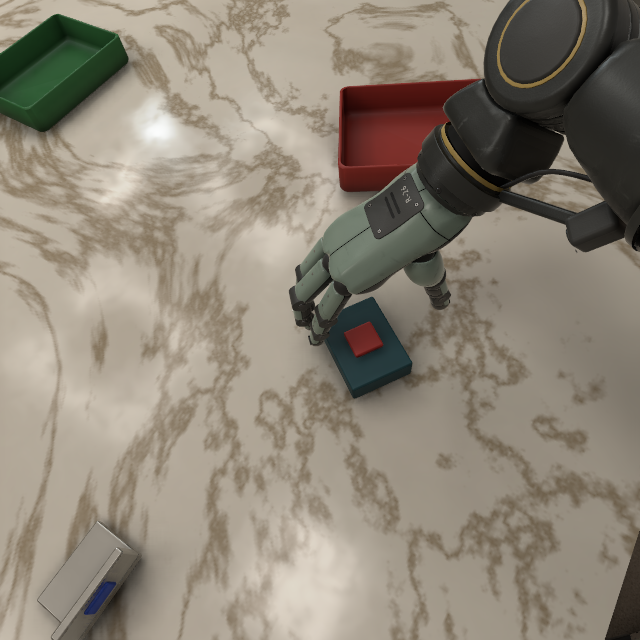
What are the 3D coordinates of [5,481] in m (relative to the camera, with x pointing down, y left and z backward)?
(0.146, 0.284, -0.445)

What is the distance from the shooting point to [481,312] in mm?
484

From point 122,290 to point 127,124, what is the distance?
273 mm

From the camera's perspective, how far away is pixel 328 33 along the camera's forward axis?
728mm

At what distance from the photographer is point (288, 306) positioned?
50.7 centimetres

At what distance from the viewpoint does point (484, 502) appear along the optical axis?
40.0 cm

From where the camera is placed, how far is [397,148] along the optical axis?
23.47 inches

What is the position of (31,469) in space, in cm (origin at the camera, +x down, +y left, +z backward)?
(13.6, 26.3, -44.8)

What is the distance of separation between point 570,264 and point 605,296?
1.81 inches

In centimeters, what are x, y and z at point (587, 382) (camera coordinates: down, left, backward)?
(5.6, -24.0, -44.1)

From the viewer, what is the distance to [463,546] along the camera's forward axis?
386 millimetres

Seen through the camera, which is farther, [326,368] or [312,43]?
[312,43]

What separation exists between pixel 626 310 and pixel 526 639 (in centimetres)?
30.3

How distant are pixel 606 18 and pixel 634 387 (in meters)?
0.325

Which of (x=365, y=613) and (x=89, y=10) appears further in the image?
(x=89, y=10)

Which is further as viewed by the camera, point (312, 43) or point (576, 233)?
point (312, 43)

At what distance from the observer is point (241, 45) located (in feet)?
2.405

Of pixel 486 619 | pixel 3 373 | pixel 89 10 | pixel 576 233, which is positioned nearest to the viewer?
pixel 576 233

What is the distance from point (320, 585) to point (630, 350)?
343mm

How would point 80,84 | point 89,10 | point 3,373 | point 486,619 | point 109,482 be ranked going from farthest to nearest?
1. point 89,10
2. point 80,84
3. point 3,373
4. point 109,482
5. point 486,619

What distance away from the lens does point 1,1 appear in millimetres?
859

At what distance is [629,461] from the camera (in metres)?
0.406

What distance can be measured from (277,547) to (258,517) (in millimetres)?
29
